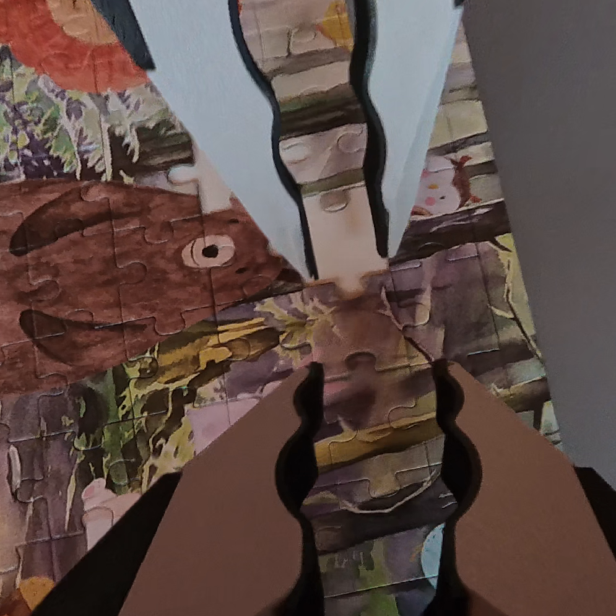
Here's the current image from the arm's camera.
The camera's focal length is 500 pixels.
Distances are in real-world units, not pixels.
Query: Judging from the image, how far is the spot at (486, 458) from the spot at (612, 519)? Tell me briefly.
Result: About 2.5 centimetres apart.
Query: Now determine: the spot at (497, 182) or the spot at (612, 519), which is farther from the camera? Tell me briefly.
Result: It's the spot at (497, 182).
Query: Would you say the spot at (546, 185) lies more than 12 centimetres from where the camera is? (Y/N)
Result: Y.
Query: is the spot at (486, 458) nearer to camera compared to the spot at (91, 215)
(Y/N)
Result: Y.
Query: Looking at this photo, what's the depth of the spot at (367, 419)? Tell me briefly.
Result: The camera is 16.1 centimetres from the spot at (367, 419).
Query: Give me the depth of the spot at (467, 175). Tell me briefly.
Result: About 18.6 centimetres from the camera.
